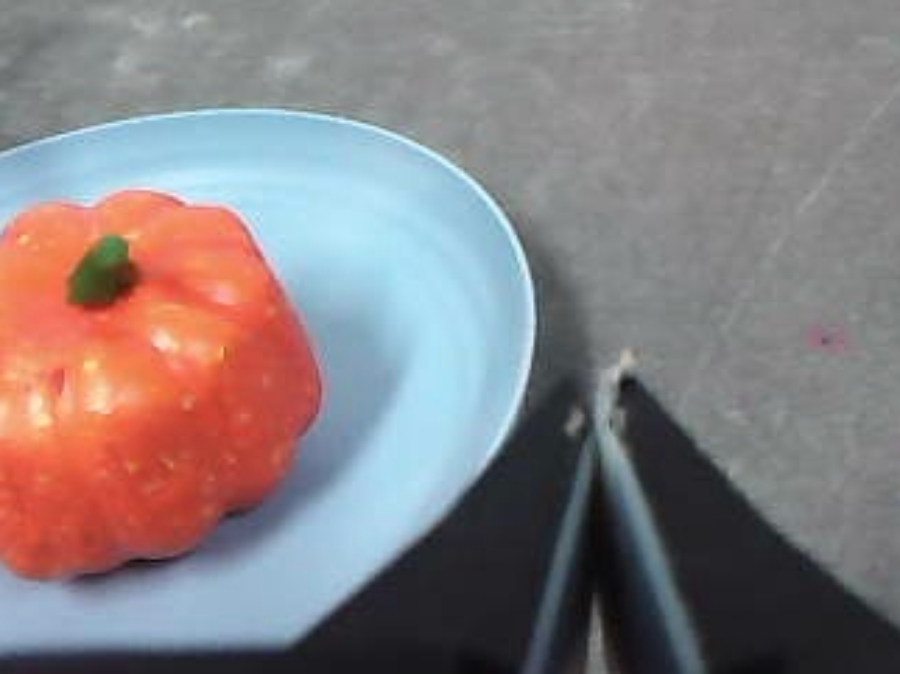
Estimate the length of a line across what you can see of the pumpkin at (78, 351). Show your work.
True size ≈ 7.8 cm
Endpoints: (6, 224), (190, 547)
Apparent size = √((190 − 6)² + (547 − 224)²) = 372 px
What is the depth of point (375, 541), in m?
0.260
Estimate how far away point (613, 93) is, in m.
0.391
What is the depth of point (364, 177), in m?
0.342
